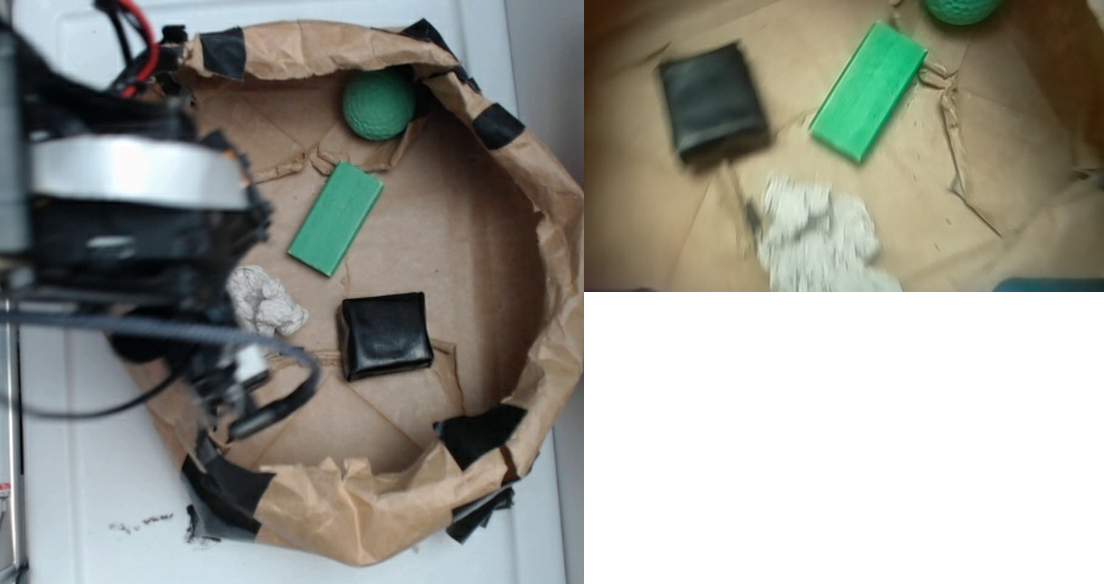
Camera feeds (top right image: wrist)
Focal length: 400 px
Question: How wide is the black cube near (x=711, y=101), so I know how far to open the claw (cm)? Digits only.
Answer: 4.0

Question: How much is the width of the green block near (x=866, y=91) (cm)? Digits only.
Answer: 3.0

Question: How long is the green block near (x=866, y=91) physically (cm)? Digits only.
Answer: 6.5

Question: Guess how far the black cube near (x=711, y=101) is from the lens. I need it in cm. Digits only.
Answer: 17.4

